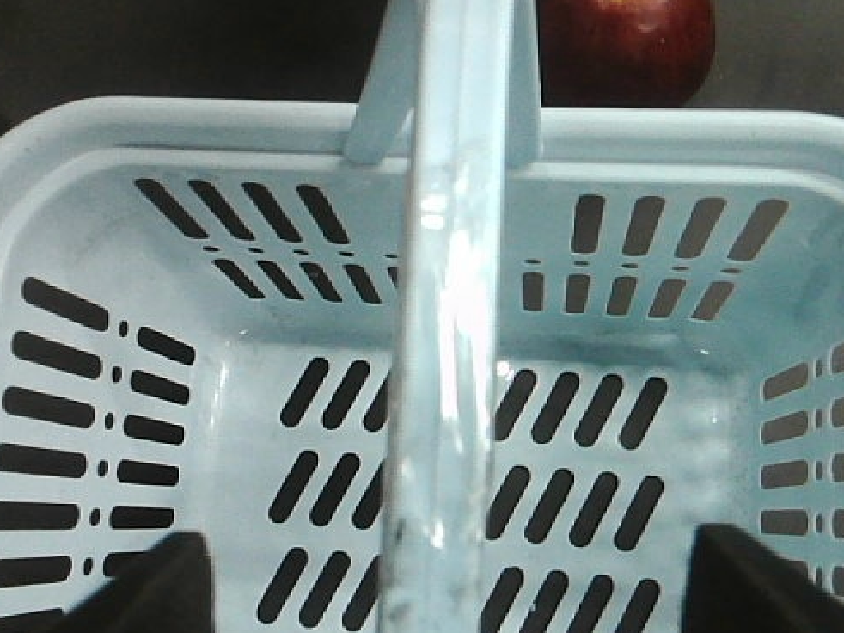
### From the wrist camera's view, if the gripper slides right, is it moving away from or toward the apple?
Toward.

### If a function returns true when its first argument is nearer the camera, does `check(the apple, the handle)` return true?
No.

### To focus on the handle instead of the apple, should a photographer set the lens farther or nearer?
Nearer.

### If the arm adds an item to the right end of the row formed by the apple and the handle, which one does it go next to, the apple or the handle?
The apple.

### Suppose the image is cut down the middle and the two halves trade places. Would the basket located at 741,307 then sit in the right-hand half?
No.

